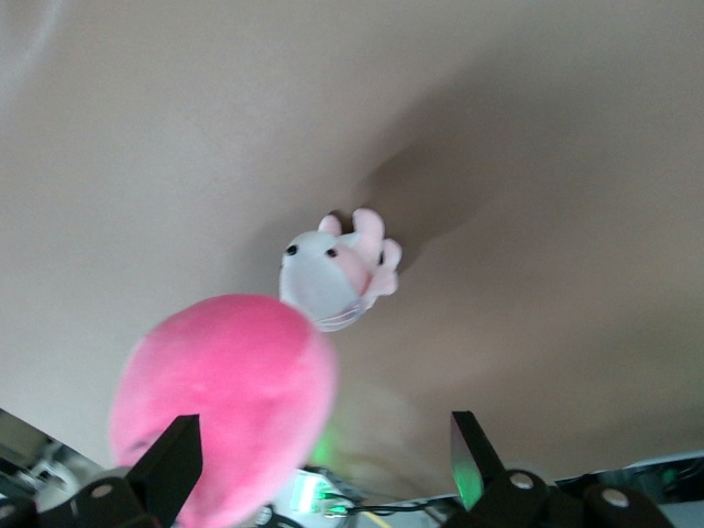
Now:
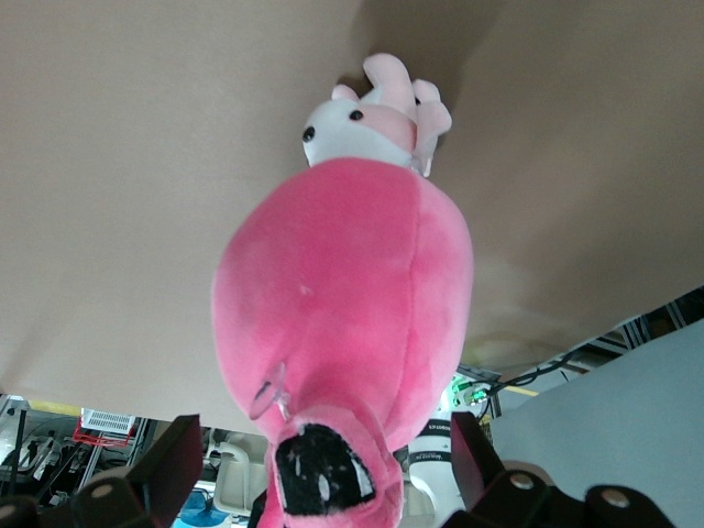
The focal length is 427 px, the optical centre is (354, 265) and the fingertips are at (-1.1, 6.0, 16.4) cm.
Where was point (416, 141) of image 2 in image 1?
[366, 289]
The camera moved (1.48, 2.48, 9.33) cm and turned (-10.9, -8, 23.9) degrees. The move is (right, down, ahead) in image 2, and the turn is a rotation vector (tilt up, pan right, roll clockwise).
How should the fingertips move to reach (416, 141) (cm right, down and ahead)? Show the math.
Same point in image 1: (366, 289)
Lens distortion: small
Corrected for the turn = (366, 289) rotated by (10.9, 8, -23.9) degrees = (417, 190)
Parallax in y = 190 - 141 = 49 px
Pixels from centre = 190 - 265 = -75 px
Depth = (focal length * move down - pixels from centre * move ahead) / parallax = (427 * 2.48 - (-75) * 9.33) / 49 = (1058.96 - (-699.75)) / 49 = 1758.71 / 49 = 35.9 cm
Right of the camera = (x - centre x) * depth / focal length = (416 - 354) * 35.9 / 427 = 5.2 cm
Down from the camera = (y - centre y) * depth / focal length = (141 - 265) * 35.9 / 427 = -10.4 cm
Offset = (right, down, depth) - fingertips = (5.2, -10.4, 35.9) - (-1.1, 6.0, 16.4) = (6.3, -16.4, 19.5) cm
Between the fingers? no
